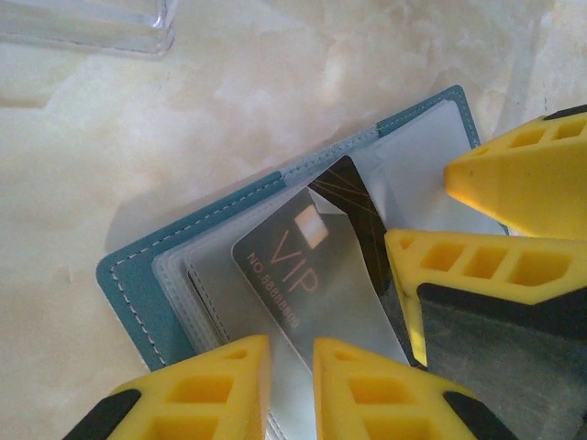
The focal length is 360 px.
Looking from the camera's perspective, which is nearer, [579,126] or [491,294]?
[491,294]

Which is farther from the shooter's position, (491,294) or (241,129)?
(241,129)

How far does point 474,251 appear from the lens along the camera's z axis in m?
0.09

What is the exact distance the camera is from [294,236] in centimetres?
10.6

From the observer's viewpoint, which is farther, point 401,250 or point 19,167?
point 401,250

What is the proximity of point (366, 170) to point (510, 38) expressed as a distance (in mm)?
139

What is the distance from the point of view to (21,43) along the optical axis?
8.1 cm

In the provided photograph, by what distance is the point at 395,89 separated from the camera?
14.4cm

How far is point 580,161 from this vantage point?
104 millimetres

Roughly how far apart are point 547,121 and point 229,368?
0.13m

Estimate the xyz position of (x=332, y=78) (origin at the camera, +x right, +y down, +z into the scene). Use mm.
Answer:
(16, -51, 127)

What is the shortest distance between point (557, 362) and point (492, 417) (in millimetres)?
19

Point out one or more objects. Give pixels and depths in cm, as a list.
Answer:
- small teal-blue stitched card holder (138,299): 8.9 cm
- grey-and-black plastic VIP card (303,275): 10.7 cm

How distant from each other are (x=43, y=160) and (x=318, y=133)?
0.08 m

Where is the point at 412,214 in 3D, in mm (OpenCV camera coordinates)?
(48, -3, 138)

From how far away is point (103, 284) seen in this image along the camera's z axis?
86 millimetres

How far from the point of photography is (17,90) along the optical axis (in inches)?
3.15

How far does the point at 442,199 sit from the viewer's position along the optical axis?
0.15 meters
